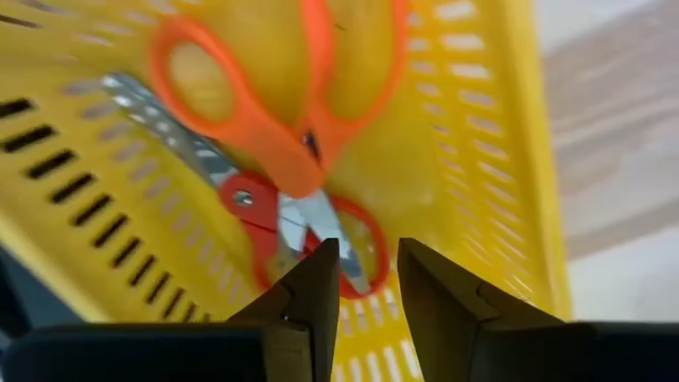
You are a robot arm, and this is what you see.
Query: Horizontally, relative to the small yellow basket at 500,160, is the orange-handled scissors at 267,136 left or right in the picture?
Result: Left
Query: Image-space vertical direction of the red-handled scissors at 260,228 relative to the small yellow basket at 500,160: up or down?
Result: Down
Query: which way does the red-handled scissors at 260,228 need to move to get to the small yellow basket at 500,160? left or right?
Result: Right
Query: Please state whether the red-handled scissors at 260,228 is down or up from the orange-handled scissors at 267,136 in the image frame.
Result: Down
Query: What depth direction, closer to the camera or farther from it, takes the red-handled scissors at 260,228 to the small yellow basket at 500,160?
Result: Closer
